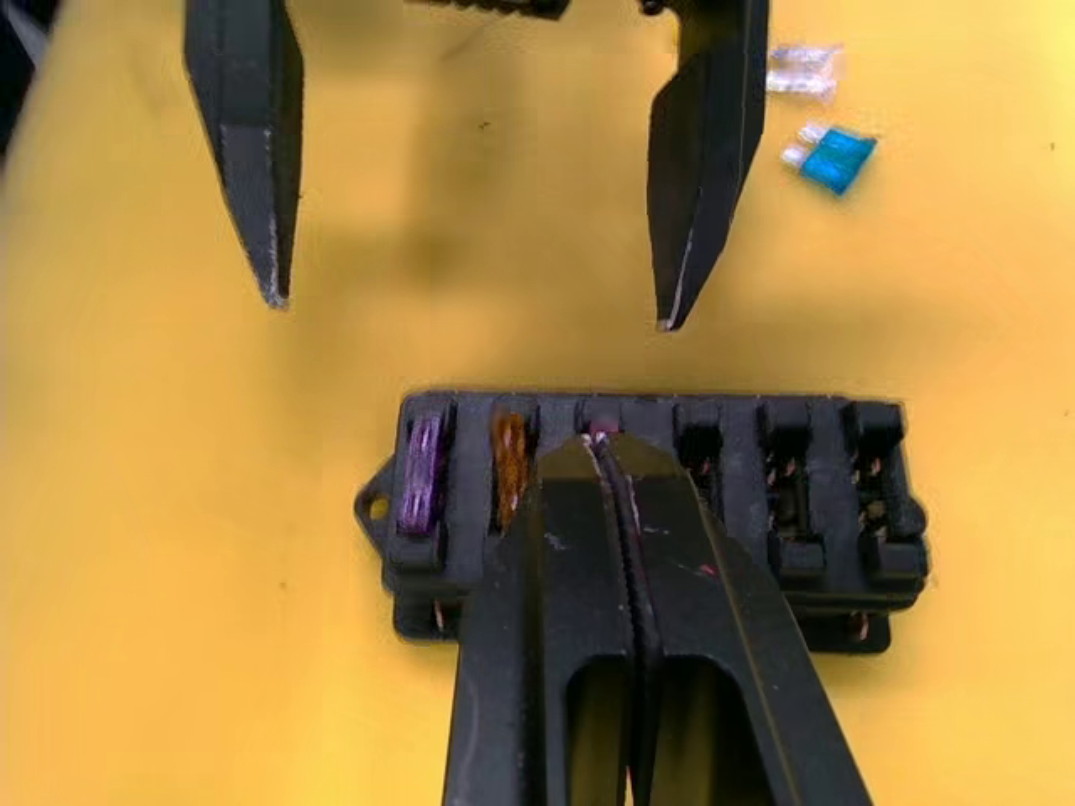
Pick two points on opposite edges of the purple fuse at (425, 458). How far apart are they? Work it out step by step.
Physical size ~ 2.1 cm
Edges: (414, 532), (432, 413)
Size in pixels = sqrt((432 - 414)**2 + (532 - 413)**2) = 120 px
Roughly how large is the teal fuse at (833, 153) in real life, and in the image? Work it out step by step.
Physical size ~ 1.8 cm
Edges: (800, 135), (860, 168)
Size in pixels = sqrt((860 - 800)**2 + (168 - 135)**2) = 68 px
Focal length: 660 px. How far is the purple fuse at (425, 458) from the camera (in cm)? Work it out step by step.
Depth = focal length * physical size / size in pixels = 660 * 2.1 / 120 = 11.6 cm
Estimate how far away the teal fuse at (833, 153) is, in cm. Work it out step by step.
Depth = focal length * physical size / size in pixels = 660 * 1.8 / 68 = 17.5 cm
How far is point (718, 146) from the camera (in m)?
0.119
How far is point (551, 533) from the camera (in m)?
0.069
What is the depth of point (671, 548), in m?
0.069
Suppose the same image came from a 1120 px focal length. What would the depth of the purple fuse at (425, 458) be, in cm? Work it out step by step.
Depth = focal length * physical size / size in pixels = 1120 * 2.1 / 120 = 19.6 cm
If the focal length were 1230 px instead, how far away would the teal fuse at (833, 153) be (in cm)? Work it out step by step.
Depth = focal length * physical size / size in pixels = 1230 * 1.8 / 68 = 32.6 cm
